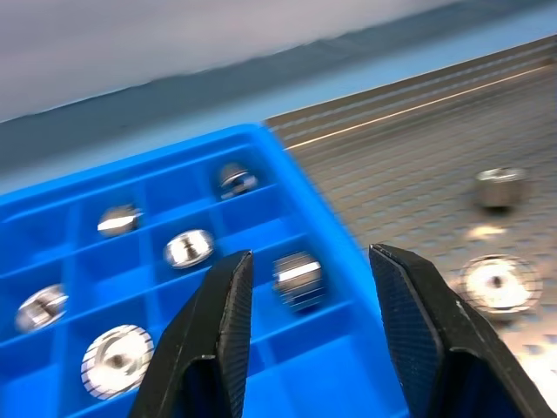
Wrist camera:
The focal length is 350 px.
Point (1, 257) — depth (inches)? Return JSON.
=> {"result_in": 9.5}
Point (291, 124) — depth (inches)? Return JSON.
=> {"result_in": 16.0}
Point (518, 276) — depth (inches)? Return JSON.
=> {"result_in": 9.3}
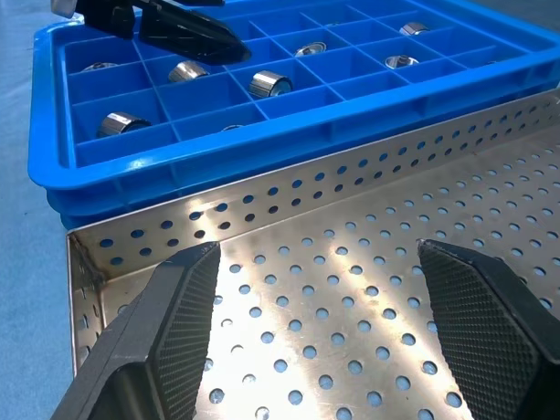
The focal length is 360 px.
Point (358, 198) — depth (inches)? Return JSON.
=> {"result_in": 9.7}
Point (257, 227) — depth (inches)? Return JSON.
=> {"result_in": 8.9}
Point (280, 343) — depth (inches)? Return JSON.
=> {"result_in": 6.9}
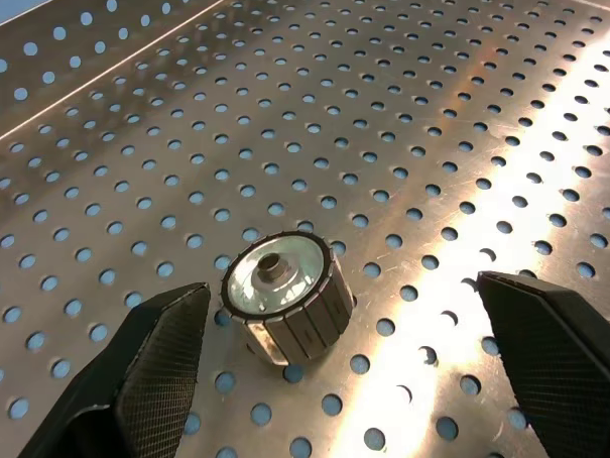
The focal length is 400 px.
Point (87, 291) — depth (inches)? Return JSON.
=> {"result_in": 6.2}
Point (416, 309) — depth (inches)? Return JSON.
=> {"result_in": 5.7}
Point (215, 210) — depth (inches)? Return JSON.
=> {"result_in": 6.9}
